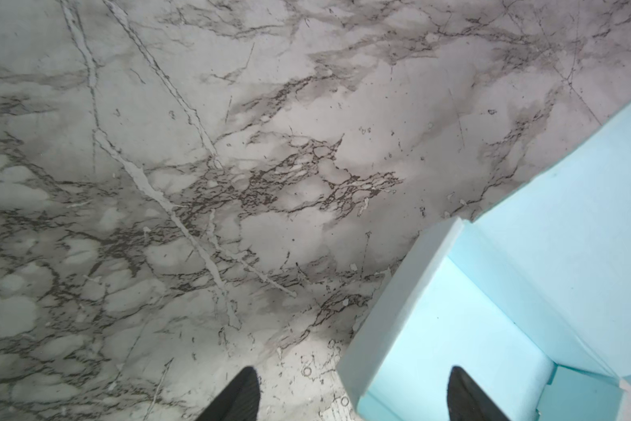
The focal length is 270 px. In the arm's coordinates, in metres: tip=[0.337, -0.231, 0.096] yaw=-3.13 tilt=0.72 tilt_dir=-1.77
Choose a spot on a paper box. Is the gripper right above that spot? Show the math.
Paper box: at (568, 295)
Spot straight below the gripper: (322, 343)
Error right in the image: about 0.138 m
Error up in the image: about 0.028 m
Image right, in the arm's axes = (cos(yaw), sin(yaw)) = (cos(-3.13), sin(-3.13)) = (-1.000, -0.012)
Image up, in the arm's axes = (-sin(yaw), cos(yaw)) = (0.012, -1.000)
Move = error right * image right + error up * image up = 0.138 * (-1.000, -0.012) + 0.028 * (0.012, -1.000) = (-0.138, -0.030) m
New position = tip + move = (0.337, -0.231) + (-0.138, -0.030) = (0.199, -0.261) m
Length of the move = sqrt((-0.138)^2 + (-0.030)^2) = 0.141 m
Lined up (within 0.02 m)? 0.141 >= 0.02, so no
